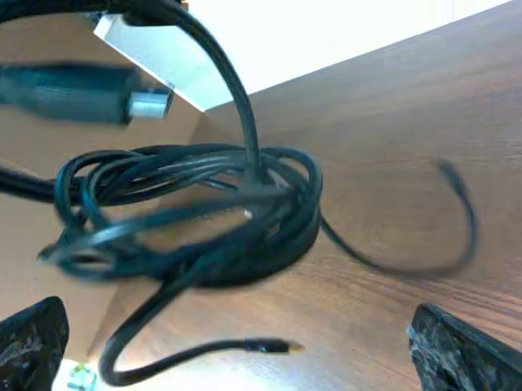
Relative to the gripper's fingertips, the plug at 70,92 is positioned 4.2 cm to the left, 5.8 cm up and 1.6 cm forward.
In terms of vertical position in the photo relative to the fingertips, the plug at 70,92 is further up.
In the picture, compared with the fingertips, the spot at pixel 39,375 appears lower.
